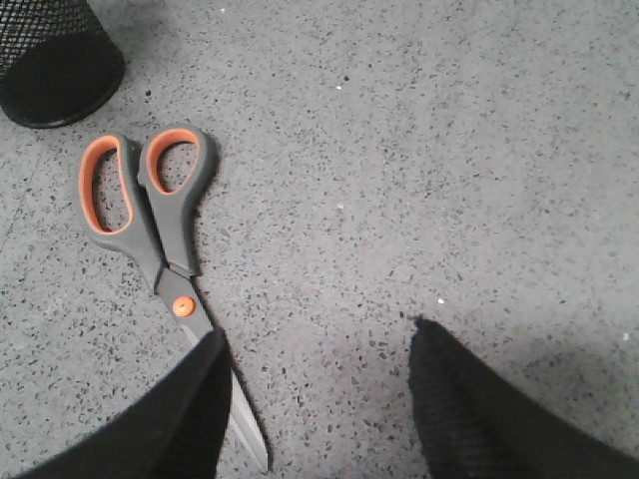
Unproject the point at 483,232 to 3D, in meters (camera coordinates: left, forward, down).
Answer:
(-0.079, 0.240, 0.001)

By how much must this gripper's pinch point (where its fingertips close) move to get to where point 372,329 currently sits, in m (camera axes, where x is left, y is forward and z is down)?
(-0.022, 0.106, 0.014)

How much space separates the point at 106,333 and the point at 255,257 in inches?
3.12

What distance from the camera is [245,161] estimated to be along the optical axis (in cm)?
27.7

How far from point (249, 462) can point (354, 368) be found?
0.190 feet

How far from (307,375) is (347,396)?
0.020m

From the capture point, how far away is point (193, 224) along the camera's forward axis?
0.261 metres

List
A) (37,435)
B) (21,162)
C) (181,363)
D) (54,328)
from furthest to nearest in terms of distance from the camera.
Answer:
(21,162)
(54,328)
(37,435)
(181,363)

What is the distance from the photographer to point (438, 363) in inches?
3.65

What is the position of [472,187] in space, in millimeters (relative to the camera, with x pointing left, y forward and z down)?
(-77, 253, -22)

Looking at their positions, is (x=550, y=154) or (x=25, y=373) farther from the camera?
(x=550, y=154)

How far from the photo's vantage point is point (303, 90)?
0.977ft

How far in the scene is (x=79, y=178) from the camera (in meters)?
0.269

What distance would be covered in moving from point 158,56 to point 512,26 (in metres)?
0.227

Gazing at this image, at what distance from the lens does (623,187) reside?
0.243 m

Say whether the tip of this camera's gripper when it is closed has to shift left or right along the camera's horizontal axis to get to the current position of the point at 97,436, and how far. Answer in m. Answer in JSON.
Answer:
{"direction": "left", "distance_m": 0.034}

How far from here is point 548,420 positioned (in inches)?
2.90

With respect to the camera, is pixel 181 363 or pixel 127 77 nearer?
pixel 181 363

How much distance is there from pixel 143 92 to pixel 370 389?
0.229m

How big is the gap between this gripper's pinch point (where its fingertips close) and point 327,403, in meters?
0.103

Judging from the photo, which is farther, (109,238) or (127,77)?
(127,77)

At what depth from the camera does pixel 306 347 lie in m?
0.223

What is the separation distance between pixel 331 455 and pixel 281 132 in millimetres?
173

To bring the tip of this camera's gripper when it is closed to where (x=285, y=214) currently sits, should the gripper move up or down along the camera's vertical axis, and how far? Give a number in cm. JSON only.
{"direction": "up", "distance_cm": 4.0}

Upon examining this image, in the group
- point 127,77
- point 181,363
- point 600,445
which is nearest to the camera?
point 600,445

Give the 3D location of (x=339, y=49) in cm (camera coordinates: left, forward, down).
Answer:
(-1.1, 31.1, -11.4)

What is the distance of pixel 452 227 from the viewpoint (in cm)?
24.3
